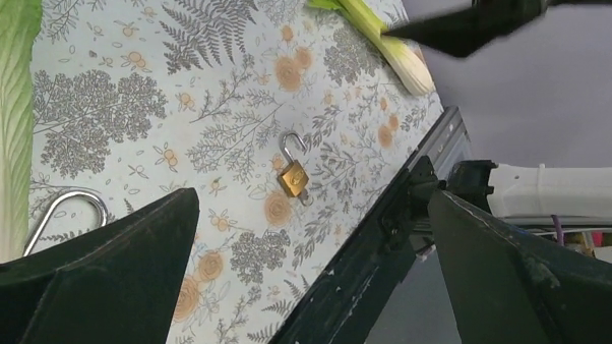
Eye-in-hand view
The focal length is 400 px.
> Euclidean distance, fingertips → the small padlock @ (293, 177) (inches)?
approximately 13.2 inches
